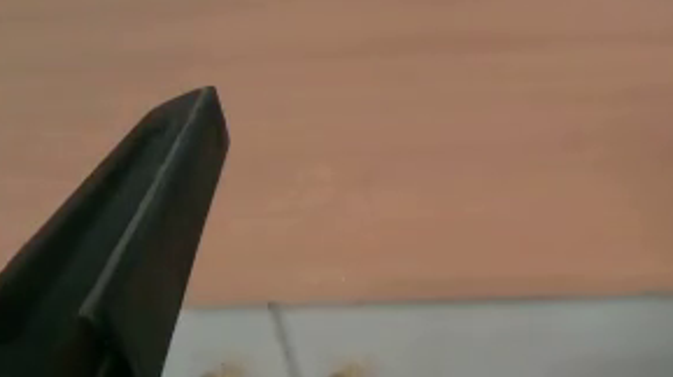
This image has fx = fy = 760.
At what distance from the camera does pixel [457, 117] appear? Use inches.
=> 20.4 inches.
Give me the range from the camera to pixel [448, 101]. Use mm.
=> 537 millimetres.
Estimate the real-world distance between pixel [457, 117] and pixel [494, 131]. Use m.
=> 0.031 metres.
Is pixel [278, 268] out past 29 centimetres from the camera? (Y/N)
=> Y.
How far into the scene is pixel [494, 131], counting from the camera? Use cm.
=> 50.0 centimetres.
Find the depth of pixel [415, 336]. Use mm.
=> 442 millimetres.
